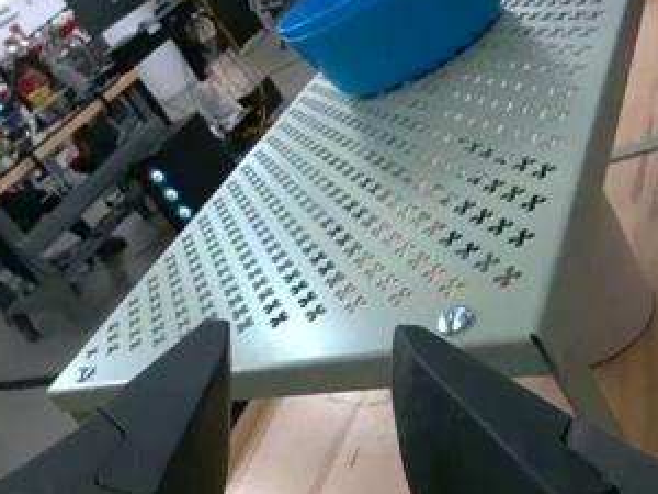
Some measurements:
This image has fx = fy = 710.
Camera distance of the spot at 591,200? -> 20.4 centimeters
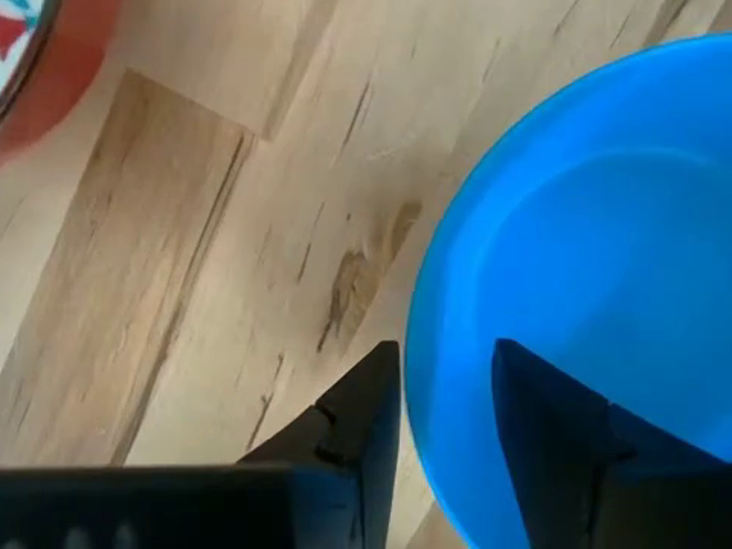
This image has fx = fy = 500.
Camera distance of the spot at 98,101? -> 14.0 centimeters
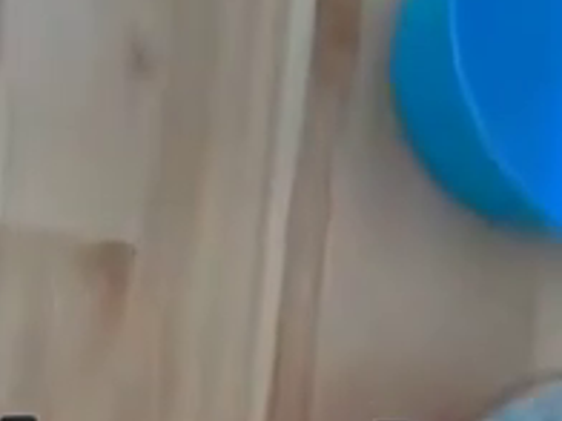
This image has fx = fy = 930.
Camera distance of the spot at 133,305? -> 25.4 centimeters
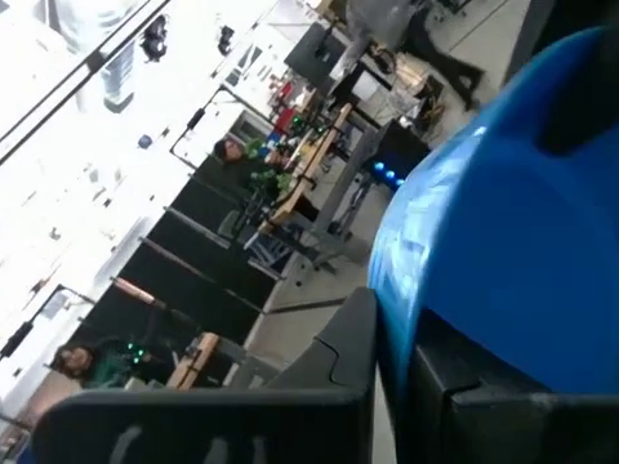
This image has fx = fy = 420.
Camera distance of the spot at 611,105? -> 10.8 centimeters
